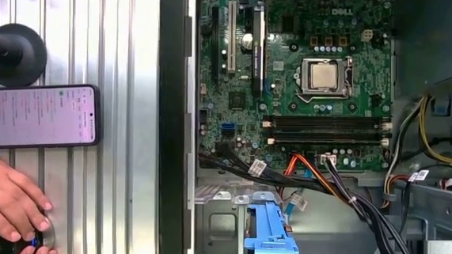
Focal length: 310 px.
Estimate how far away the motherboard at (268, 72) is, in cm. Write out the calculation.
Physical size ≈ 24.2 cm
Opposite edges: (200, 71), (390, 76)
Size in pixels = √((390 - 200)² + (76 - 71)²) = 190 px
Distance = focal length · physical size / size in pixels = 310 · 24.2 / 190 = 39.5 cm
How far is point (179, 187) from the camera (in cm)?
24.2
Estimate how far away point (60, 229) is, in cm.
41.8
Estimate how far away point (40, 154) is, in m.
0.41
